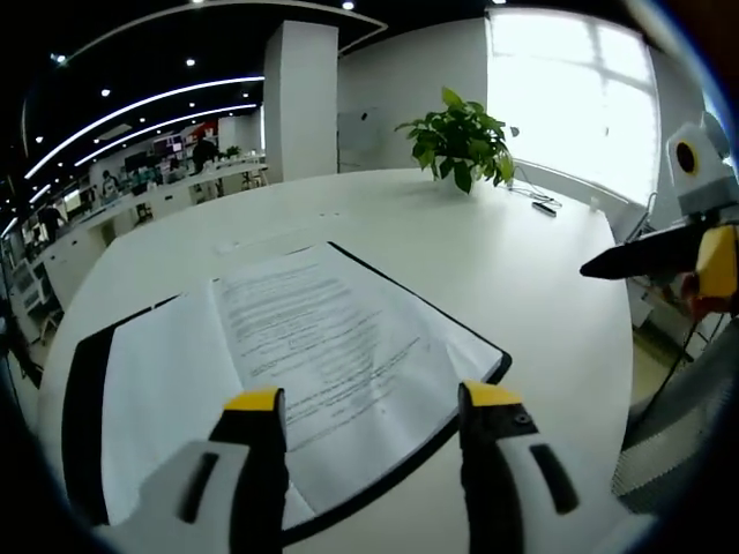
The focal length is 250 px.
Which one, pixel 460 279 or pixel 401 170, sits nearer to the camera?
pixel 460 279

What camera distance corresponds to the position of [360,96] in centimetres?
277.8

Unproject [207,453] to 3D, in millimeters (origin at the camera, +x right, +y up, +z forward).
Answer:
(-51, -55, 47)

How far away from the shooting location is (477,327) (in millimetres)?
228

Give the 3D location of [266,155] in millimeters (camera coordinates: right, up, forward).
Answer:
(-1335, 1539, 2579)

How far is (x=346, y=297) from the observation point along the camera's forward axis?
254 millimetres

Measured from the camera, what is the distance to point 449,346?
0.190 meters

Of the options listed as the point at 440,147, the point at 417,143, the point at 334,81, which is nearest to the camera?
the point at 440,147

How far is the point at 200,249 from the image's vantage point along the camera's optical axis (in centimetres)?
38.3

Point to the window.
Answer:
[554,104]

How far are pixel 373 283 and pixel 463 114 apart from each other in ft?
2.298

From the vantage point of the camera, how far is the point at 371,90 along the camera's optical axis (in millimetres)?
2633

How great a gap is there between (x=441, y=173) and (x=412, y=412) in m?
0.712

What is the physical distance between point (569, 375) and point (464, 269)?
20.4 cm

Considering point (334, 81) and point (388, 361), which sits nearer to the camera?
point (388, 361)

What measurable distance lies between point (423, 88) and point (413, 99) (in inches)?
7.67

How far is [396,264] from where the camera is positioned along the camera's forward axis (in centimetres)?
33.5

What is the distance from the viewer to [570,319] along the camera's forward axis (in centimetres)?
22.9
